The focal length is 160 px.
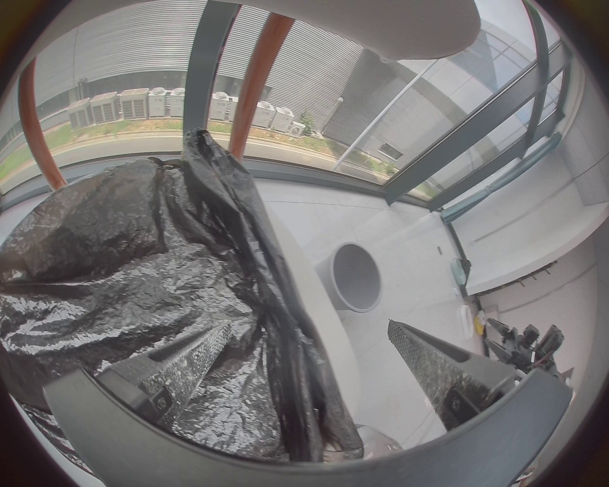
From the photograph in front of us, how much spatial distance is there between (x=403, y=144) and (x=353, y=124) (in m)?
0.467

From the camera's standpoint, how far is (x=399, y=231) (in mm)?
1236

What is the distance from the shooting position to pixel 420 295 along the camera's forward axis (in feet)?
3.433

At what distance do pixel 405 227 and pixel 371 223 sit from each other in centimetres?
53.8

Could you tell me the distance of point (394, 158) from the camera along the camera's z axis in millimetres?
986

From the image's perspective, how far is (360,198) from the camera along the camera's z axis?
3.671ft

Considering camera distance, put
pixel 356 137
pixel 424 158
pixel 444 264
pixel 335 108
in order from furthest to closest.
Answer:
pixel 444 264, pixel 424 158, pixel 356 137, pixel 335 108

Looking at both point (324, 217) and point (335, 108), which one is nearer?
point (335, 108)

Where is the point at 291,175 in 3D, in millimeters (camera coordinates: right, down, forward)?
(-52, -337, 787)

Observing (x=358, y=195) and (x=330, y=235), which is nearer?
(x=330, y=235)

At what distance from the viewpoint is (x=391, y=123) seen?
68.7 cm

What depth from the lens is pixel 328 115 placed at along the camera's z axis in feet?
1.970

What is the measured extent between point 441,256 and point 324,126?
6.558ft

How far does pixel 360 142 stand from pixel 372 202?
511 millimetres

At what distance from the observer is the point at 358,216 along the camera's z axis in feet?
3.340

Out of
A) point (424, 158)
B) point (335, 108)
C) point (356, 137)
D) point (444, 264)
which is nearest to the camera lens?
point (335, 108)

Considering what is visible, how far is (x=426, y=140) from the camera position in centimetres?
86.0

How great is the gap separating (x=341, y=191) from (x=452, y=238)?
9.773 ft

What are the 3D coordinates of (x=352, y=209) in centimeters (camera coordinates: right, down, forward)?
(31.5, -21.4, 100.9)

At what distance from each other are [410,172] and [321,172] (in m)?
0.789

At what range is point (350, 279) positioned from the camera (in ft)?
1.935

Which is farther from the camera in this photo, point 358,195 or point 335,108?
point 358,195

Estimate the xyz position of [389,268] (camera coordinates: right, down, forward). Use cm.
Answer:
(55.4, 16.0, 96.7)
